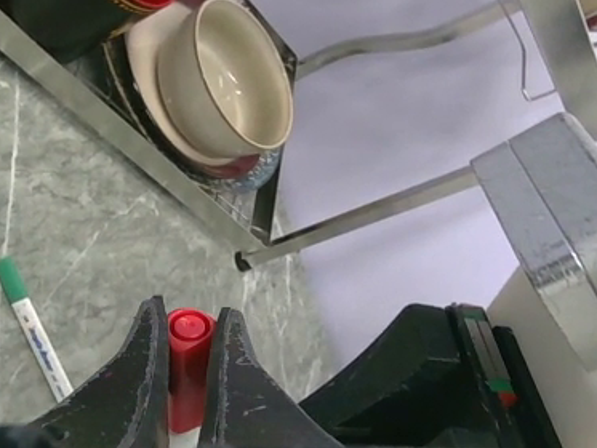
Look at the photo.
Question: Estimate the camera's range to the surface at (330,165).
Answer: 83.4 cm

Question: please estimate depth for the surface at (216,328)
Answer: 12.2 cm

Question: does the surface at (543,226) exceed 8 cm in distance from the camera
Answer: yes

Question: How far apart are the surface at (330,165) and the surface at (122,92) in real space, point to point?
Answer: 37.2 cm

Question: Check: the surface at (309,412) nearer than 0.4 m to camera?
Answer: yes

